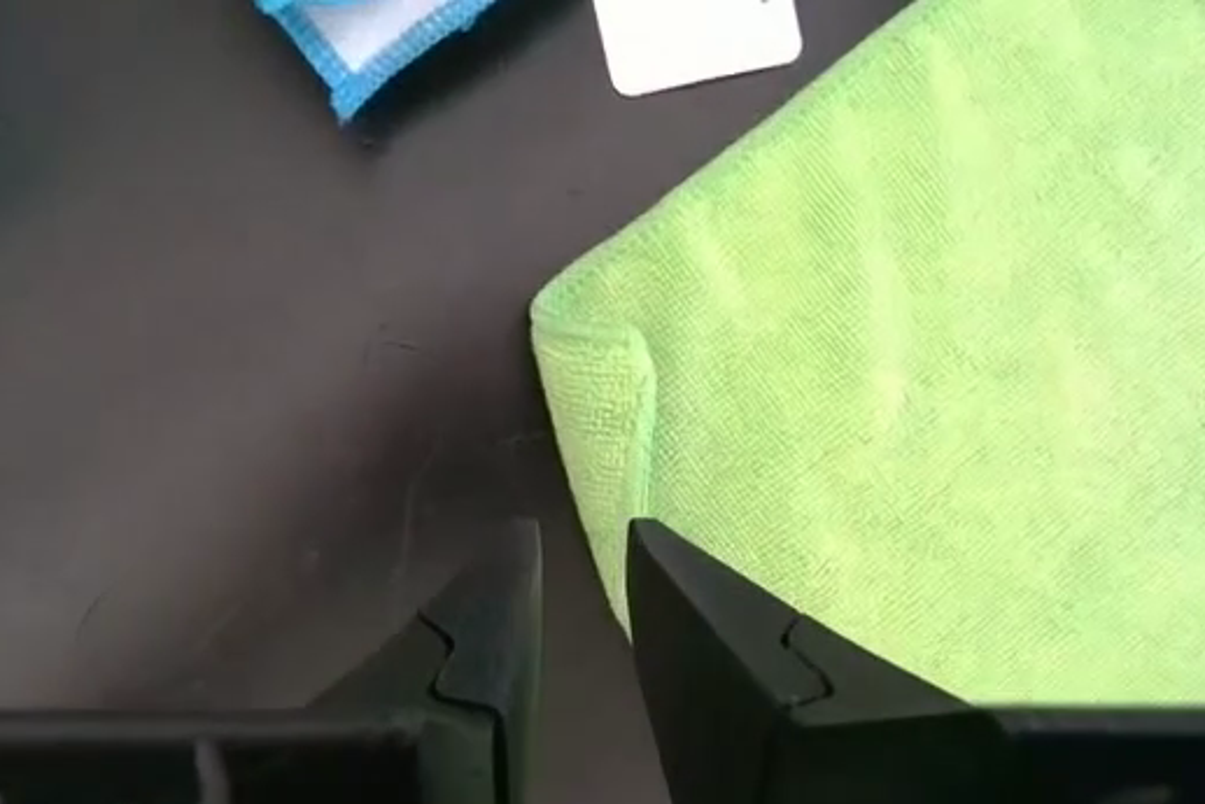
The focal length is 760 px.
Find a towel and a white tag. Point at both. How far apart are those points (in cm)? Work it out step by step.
Towel: pixel (896, 360), depth ≈ 20.1 cm
White tag: pixel (679, 43), depth ≈ 19.1 cm
Offset in the image plane ≈ 10.0 cm
Depth offset = 20.1 - 19.1 = 1.0 cm
Total distance = √(offset in the image plane² + depth offset²) = √(10.0² + 1.0²) = 10.0 cm
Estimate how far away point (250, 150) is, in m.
0.183
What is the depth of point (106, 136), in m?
0.179
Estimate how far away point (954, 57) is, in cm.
19.7
